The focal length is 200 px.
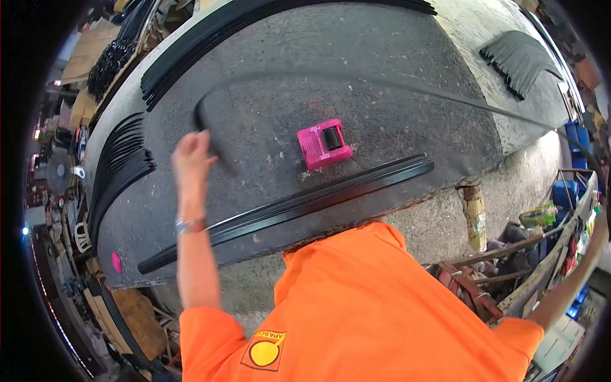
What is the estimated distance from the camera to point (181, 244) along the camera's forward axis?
26.8 centimetres

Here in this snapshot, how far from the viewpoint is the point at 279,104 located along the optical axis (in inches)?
19.18

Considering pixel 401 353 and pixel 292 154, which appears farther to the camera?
pixel 292 154

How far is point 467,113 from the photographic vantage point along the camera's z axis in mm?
423

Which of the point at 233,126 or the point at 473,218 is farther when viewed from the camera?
the point at 473,218

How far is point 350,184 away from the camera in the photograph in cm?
47.8

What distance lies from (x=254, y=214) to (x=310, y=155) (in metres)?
0.216

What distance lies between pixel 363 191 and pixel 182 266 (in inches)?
16.87

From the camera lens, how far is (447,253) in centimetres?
128.4

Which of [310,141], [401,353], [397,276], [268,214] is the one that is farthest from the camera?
[268,214]

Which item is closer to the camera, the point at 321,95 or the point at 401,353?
the point at 401,353

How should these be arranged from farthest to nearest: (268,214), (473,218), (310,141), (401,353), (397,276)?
(473,218), (268,214), (310,141), (397,276), (401,353)

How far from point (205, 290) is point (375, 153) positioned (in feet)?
1.569

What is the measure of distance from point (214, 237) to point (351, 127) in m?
0.494

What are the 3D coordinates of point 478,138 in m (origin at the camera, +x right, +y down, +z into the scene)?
(0.461, -0.173, 0.427)

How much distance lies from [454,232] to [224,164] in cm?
156.9

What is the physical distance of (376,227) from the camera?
1.785 ft

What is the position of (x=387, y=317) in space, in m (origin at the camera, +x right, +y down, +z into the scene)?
(0.081, 0.153, 0.206)

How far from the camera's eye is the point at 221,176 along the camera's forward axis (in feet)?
1.665

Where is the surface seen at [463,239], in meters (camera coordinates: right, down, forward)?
(1.128, 0.341, 1.267)

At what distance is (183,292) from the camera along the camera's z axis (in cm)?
25.7

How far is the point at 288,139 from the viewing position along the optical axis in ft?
1.610

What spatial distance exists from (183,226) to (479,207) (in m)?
0.875
